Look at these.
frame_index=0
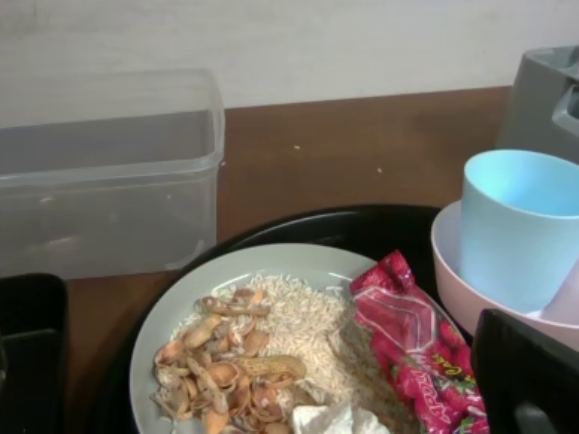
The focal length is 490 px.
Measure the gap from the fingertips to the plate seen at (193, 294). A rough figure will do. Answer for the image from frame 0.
230 millimetres
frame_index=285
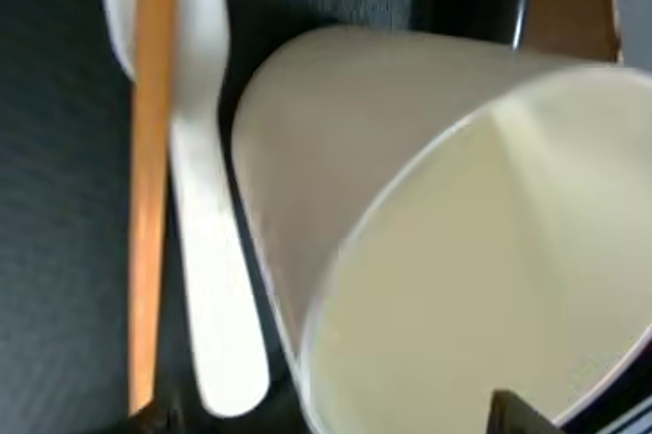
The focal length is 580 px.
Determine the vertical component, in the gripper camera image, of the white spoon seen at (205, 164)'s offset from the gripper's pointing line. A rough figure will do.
up 21 millimetres
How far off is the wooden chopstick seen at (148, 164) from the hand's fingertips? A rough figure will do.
75 millimetres
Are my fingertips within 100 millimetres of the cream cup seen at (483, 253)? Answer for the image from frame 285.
yes
